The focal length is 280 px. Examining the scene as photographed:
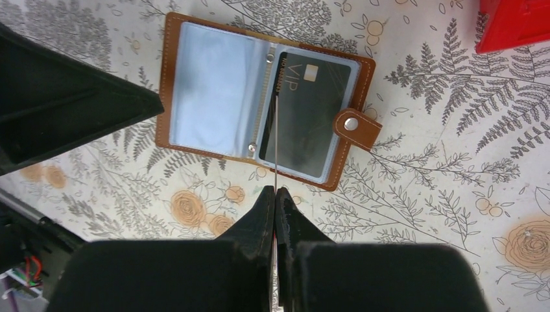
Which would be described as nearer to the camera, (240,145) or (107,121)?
(107,121)

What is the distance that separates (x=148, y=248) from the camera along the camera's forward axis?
3.3 cm

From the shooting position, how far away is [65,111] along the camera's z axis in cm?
14.7

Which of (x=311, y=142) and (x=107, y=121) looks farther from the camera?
(x=311, y=142)

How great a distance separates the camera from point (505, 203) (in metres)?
0.20

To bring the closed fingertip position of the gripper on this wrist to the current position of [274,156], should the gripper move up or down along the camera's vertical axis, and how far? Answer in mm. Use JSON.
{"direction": "up", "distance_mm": 20}

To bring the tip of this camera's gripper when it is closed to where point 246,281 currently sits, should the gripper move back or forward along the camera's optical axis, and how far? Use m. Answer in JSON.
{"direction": "back", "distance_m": 0.103}

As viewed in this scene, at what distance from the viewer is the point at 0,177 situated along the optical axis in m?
0.35

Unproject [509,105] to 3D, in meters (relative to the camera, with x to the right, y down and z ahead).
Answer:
(0.155, -0.036, 0.185)

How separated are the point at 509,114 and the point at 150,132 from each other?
0.29m

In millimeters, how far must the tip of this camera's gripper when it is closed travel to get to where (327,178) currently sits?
81

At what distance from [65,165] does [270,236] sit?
13.02 inches

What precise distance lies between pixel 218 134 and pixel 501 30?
7.47 inches

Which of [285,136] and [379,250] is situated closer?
[379,250]

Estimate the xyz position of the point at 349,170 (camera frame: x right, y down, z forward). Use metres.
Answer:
(0.058, 0.009, 0.226)

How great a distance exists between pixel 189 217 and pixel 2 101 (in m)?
0.18

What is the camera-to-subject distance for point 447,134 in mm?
200

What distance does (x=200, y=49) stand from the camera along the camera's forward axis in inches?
8.06

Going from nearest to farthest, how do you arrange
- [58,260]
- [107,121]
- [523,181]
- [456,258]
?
[456,258] → [107,121] → [523,181] → [58,260]

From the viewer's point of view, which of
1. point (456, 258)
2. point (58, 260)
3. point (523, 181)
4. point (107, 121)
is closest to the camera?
point (456, 258)

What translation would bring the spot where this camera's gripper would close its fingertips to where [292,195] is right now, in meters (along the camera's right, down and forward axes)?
(0.014, 0.014, 0.096)

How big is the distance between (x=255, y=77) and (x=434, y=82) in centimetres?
12.8

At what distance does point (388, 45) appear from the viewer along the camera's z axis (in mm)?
196

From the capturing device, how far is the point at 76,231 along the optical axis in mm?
336

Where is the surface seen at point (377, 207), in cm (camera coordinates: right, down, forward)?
(8.1, 3.9, 22.7)

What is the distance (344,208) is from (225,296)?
214 millimetres

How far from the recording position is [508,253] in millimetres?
209
